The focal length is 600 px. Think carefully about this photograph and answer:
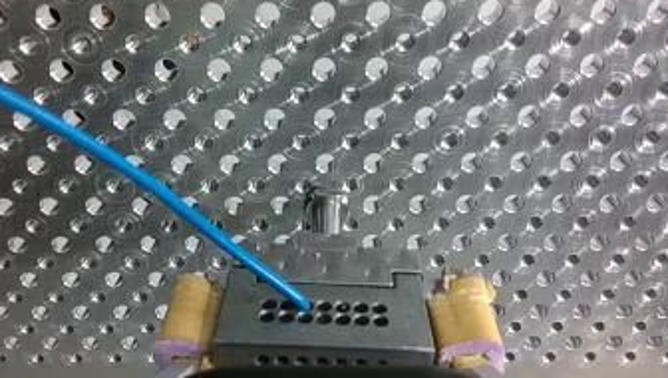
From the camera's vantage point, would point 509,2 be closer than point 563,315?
Yes

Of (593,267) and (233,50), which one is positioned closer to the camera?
(233,50)

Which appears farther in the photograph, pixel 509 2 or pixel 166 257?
pixel 166 257

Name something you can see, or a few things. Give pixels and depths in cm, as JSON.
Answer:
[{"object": "connector", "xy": [338, 337], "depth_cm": 13.0}, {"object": "post", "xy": [329, 209], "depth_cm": 25.2}]

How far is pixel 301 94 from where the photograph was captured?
238 mm

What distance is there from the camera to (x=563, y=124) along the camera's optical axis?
0.244 meters

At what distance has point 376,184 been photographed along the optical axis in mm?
257

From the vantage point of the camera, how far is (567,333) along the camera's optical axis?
29.9cm

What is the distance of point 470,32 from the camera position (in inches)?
8.91

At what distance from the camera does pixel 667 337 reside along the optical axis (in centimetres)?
30.2

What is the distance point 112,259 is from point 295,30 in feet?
0.448

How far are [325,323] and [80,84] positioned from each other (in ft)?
0.514

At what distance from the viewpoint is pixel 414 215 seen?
26.5 centimetres

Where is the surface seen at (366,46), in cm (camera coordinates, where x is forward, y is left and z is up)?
(22.8, -1.2, 5.4)

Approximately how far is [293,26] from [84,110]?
3.57 inches

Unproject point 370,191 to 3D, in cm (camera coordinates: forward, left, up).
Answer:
(25.9, -1.6, -0.1)

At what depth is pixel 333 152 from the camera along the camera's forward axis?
9.82 inches

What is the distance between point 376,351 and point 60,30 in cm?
17.5
